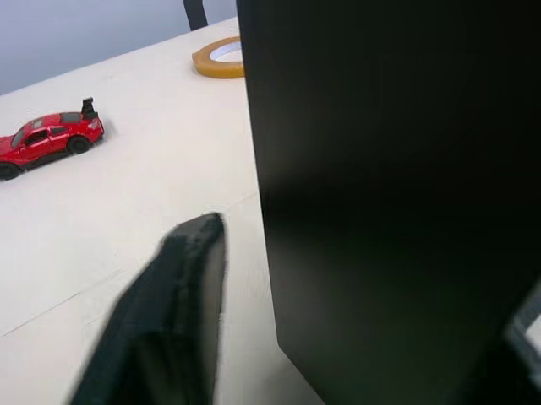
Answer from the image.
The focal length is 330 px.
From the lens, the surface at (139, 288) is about 0.063 m away.
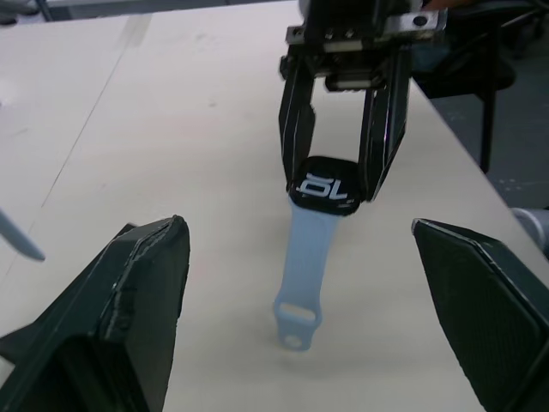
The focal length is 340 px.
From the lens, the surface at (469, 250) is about 0.073 m away.
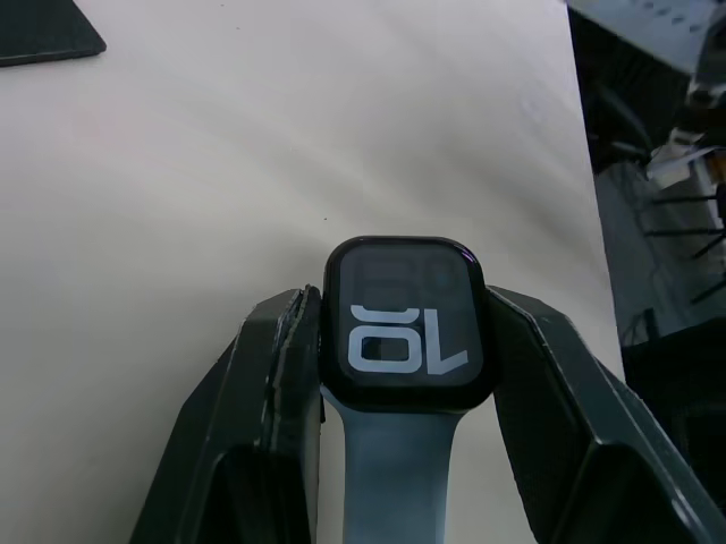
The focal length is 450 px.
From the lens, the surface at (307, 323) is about 0.084 m away.
